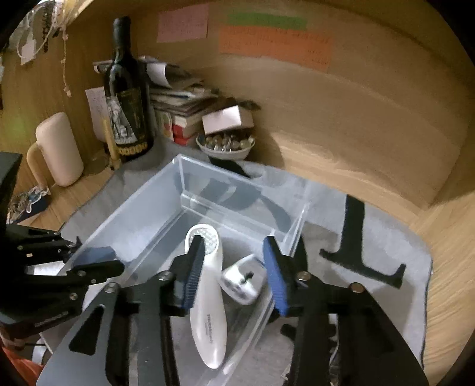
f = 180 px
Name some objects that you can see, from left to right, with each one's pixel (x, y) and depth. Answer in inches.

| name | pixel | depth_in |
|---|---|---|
| dark wine bottle | [125, 90] | 8.0 |
| stack of papers | [187, 102] | 10.1 |
| white handheld device | [208, 320] | 5.1 |
| small white box | [236, 117] | 10.8 |
| white bowl | [240, 154] | 11.9 |

